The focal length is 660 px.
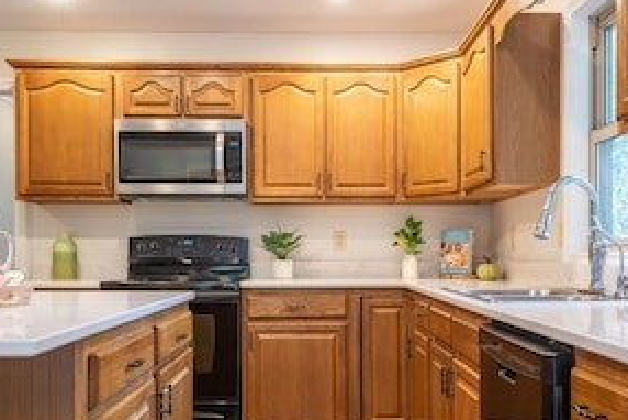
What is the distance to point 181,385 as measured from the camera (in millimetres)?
2215

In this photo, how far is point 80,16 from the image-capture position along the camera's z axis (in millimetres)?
3672

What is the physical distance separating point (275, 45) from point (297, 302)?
1622 millimetres

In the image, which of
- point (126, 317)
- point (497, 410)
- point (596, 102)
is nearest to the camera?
point (126, 317)

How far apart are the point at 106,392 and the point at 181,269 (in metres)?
2.42

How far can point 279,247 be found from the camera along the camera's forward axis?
3914 millimetres

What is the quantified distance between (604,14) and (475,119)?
66 cm

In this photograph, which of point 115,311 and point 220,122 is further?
point 220,122

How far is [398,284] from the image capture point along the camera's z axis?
3530mm

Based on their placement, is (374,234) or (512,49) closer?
(512,49)

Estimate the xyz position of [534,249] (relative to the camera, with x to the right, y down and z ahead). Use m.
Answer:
(1.04, 0.21, 3.50)

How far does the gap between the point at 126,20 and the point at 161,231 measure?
125cm

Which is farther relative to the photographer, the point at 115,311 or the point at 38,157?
the point at 38,157

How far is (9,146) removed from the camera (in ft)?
16.3

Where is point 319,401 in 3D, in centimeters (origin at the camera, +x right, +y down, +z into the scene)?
(1, 100, 341)

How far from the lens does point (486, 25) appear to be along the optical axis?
329cm

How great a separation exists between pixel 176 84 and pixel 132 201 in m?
0.73

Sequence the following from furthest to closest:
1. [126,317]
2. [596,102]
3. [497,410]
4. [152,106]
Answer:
1. [152,106]
2. [596,102]
3. [497,410]
4. [126,317]

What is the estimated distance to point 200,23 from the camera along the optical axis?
387 cm

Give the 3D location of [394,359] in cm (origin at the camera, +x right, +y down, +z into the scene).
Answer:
(39, 78, 350)

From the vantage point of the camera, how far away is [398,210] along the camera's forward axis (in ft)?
13.7

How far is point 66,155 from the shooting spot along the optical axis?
3588 mm

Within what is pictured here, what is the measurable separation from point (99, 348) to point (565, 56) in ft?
8.43
